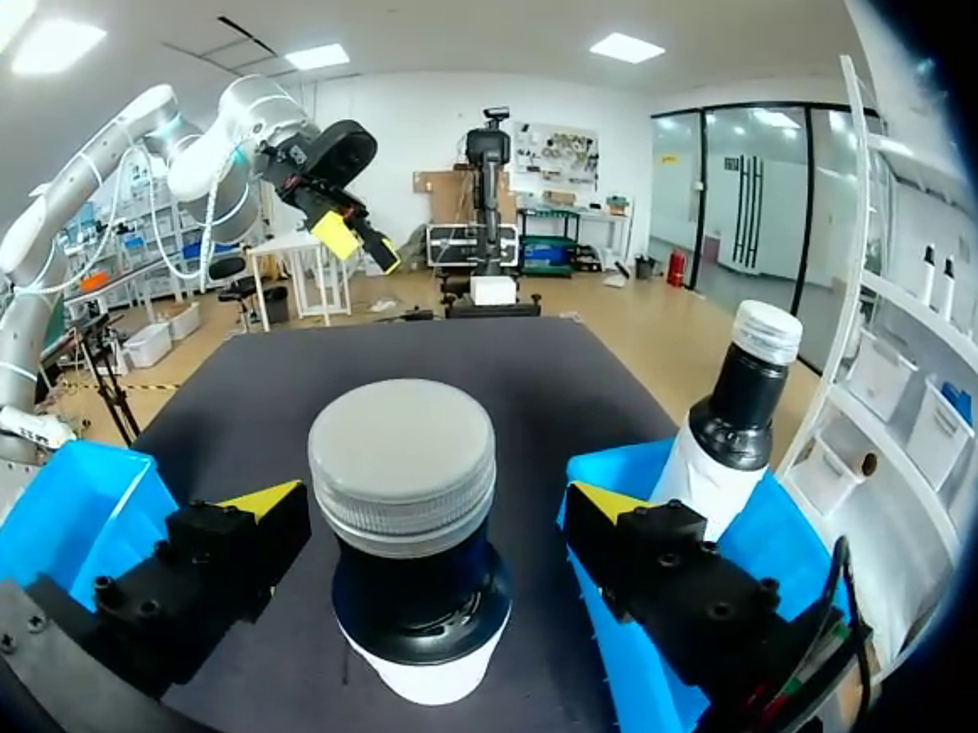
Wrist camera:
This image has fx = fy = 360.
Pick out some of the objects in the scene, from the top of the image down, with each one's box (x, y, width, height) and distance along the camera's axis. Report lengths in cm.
1. cardboard box: [413, 170, 103, 54], 362.7 cm
2. white table: [580, 209, 51, 52], 406.5 cm
3. white table: [246, 231, 105, 101], 190.0 cm
4. red fire extinguisher: [666, 249, 20, 37], 353.5 cm
5. white storage bin: [169, 302, 32, 38], 249.6 cm
6. white storage bin: [125, 322, 47, 45], 201.6 cm

